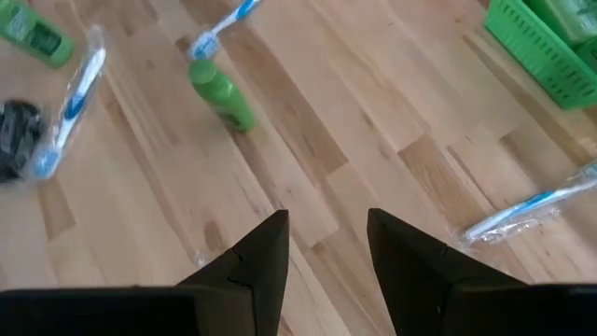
If grasping right here misses the toothbrush located at (47,162), was the gripper too far to the left or right in the camera view?
right
If this photo were rotated 90 degrees counterclockwise, would the green bin located at (548,59) end up nearer the top or bottom?
top
To avoid crossing, the arm entering from the image's right edge should take which object, the green bottle located at (216,89) or the toothbrush located at (47,162)?
the green bottle
